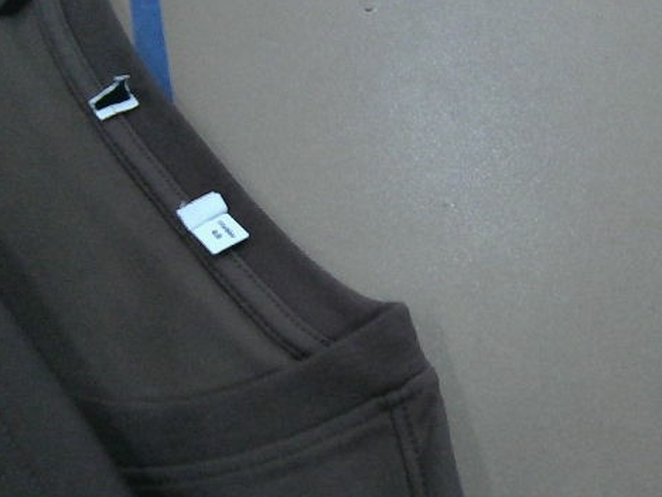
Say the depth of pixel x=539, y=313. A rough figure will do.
178 millimeters
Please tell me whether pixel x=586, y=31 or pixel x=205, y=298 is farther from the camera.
Pixel x=586, y=31
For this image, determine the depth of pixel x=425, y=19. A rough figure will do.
224 millimeters
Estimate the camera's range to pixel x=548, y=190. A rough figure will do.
194 millimeters
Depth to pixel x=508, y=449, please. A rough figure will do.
163 millimeters
